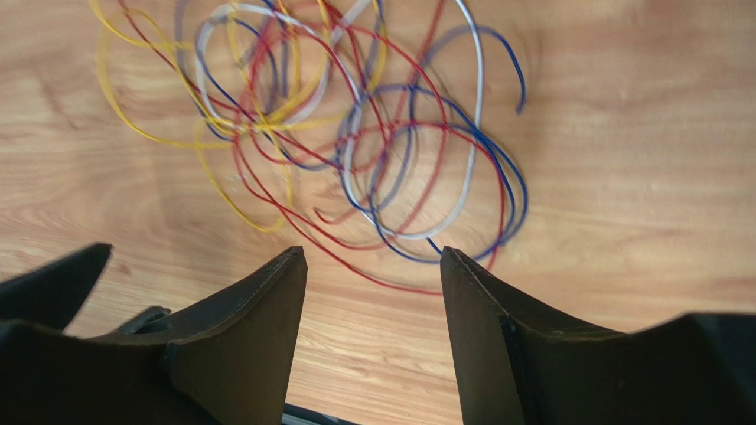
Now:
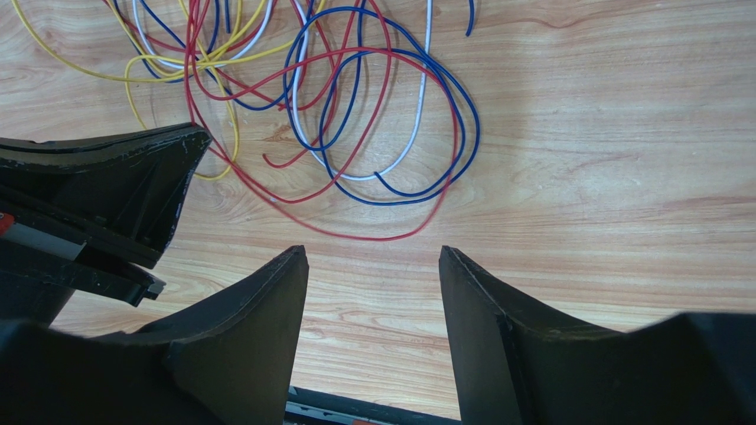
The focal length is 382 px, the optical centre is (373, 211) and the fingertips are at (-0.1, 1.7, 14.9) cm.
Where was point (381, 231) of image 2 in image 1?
[427, 285]
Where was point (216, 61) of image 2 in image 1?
[272, 123]
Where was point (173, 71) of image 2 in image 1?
[231, 129]
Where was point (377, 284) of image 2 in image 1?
[421, 332]
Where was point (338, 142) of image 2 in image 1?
[388, 204]
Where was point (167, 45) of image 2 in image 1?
[226, 106]
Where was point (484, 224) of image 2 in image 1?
[529, 287]
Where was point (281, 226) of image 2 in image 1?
[330, 274]
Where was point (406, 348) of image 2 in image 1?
[447, 393]
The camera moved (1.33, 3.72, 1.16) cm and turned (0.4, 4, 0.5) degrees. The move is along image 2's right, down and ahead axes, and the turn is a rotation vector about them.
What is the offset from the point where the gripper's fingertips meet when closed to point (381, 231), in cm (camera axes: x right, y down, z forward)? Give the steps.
Match in image 1: (427, 285)
Lens distortion: small
Without the rotation = (427, 285) rotated by (-0.4, -4, -0.5) degrees = (401, 287)
Disparity in y = 287 - 231 = 56 px
Pixels from centre = 287 - 211 = 76 px
Depth = (focal length × move down - pixels from centre × move ahead) / disparity = (382 × 3.72 - 76 × 1.16) / 56 = (1421.04 - 88.16) / 56 = 1332.88 / 56 = 23.8 cm
Right of the camera = (x - centre x) × depth / focal length = (381 - 373) × 23.8 / 382 = 0.5 cm
Down from the camera = (y - centre y) × depth / focal length = (231 - 211) × 23.8 / 382 = 1.2 cm
Offset = (right, down, depth) - fingertips = (0.5, 1.2, 23.8) - (-0.1, 1.7, 14.9) = (0.6, -0.5, 8.9) cm
Between the fingers? no
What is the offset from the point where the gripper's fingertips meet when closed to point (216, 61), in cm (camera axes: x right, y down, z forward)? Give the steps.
Match in image 1: (272, 123)
Lens distortion: small
Without the rotation = (272, 123) rotated by (-0.4, -4, -0.5) degrees = (242, 125)
Disparity in y = 125 - 61 = 64 px
Pixels from centre = 125 - 211 = -86 px
Depth = (focal length × move down - pixels from centre × move ahead) / disparity = (382 × 3.72 - (-86) × 1.16) / 64 = (1421.04 - (-99.76)) / 64 = 1520.8 / 64 = 23.8 cm
Right of the camera = (x - centre x) × depth / focal length = (216 - 373) × 23.8 / 382 = -9.8 cm
Down from the camera = (y - centre y) × depth / focal length = (61 - 211) × 23.8 / 382 = -9.3 cm
Offset = (right, down, depth) - fingertips = (-9.8, -9.3, 23.8) - (-0.1, 1.7, 14.9) = (-9.7, -11.0, 8.9) cm
Between the fingers? no
